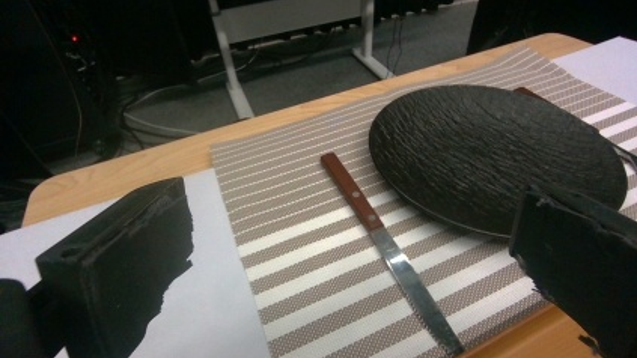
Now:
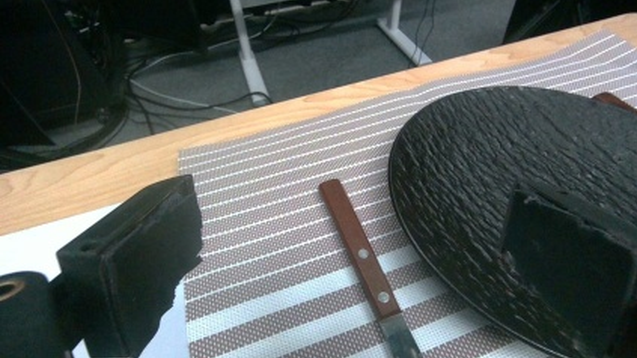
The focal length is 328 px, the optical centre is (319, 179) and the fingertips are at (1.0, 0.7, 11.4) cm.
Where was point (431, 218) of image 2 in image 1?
[400, 169]
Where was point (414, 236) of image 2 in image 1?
[392, 182]
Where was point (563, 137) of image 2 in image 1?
[490, 116]
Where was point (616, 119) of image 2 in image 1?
[526, 103]
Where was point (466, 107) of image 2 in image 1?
[422, 101]
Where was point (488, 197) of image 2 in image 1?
[439, 157]
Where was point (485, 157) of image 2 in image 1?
[436, 132]
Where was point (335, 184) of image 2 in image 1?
[331, 156]
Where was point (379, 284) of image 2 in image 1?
[367, 210]
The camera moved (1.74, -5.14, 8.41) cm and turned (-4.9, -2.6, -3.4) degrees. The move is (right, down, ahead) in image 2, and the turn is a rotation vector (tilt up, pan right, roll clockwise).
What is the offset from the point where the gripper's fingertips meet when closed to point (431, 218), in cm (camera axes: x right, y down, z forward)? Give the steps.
Match in image 1: (400, 169)
Lens distortion: small
With the camera's turn undone = (400, 169) rotated by (4.9, 2.6, 3.4) degrees = (418, 146)
Parallax in y = 146 - 218 = -72 px
Pixels from centre = 146 - 179 = -33 px
Depth = (focal length * move down - pixels from centre * move ahead) / parallax = (328 * (-5.14) - (-33) * 8.41) / (-72) = (-1685.92 - (-277.53)) / (-72) = -1408.39 / (-72) = 19.6 cm
Right of the camera = (x - centre x) * depth / focal length = (431 - 319) * 19.6 / 328 = 6.7 cm
Down from the camera = (y - centre y) * depth / focal length = (218 - 179) * 19.6 / 328 = 2.3 cm
Offset = (right, down, depth) - fingertips = (6.7, 2.3, 19.6) - (1.0, 0.7, 11.4) = (5.7, 1.6, 8.2) cm
Would closing now pinch that exact spot? no
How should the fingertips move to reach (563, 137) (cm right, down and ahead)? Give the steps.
Match in image 1: (490, 116)
Lens distortion: small
With the camera's turn undone = (490, 116) rotated by (4.9, 2.6, 3.4) degrees = (517, 96)
Parallax in x = 517 - 563 = -46 px
Pixels from centre = 517 - 319 = 198 px
Depth = (focal length * move right - pixels from centre * move ahead) / parallax = (328 * 1.74 - 198 * 8.41) / (-46) = (570.72 - 1665.18) / (-46) = -1094.46 / (-46) = 23.8 cm
Right of the camera ~ 17.9 cm
Down from the camera ~ -3.1 cm
Offset = (right, down, depth) - fingertips = (17.9, -3.1, 23.8) - (1.0, 0.7, 11.4) = (16.9, -3.8, 12.4) cm
Would closing now pinch that exact spot? no
